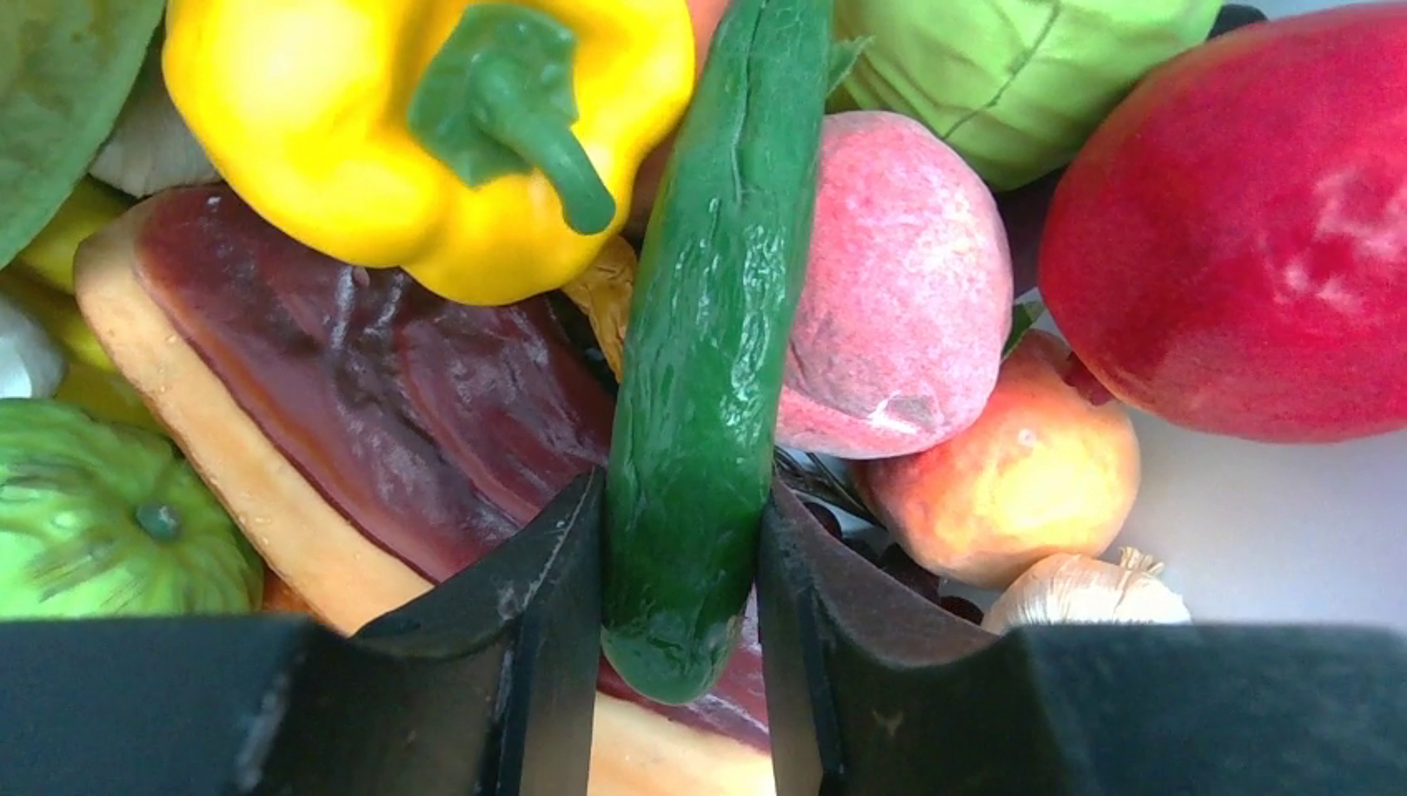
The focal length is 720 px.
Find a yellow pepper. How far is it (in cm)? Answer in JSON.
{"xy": [432, 131], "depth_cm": 10.1}
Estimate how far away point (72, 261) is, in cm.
15.8
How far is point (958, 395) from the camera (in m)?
0.141
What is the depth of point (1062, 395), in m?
0.165
